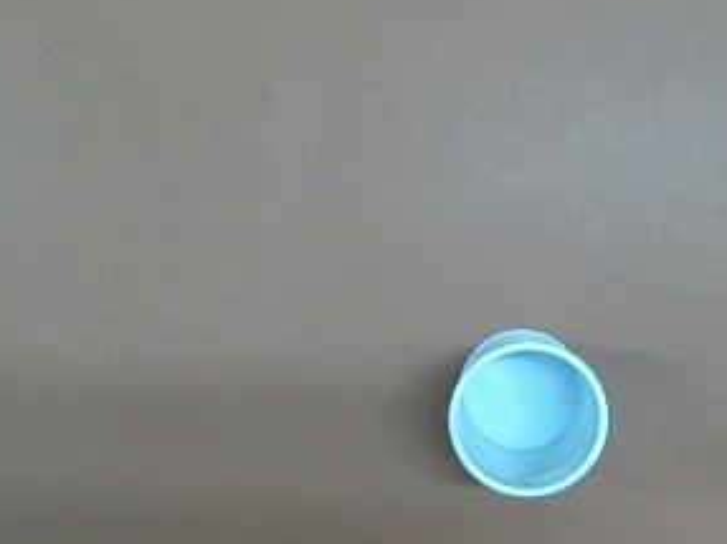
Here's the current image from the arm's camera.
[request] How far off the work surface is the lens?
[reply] 25.5 inches
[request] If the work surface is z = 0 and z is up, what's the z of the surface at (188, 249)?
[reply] 0.0 inches
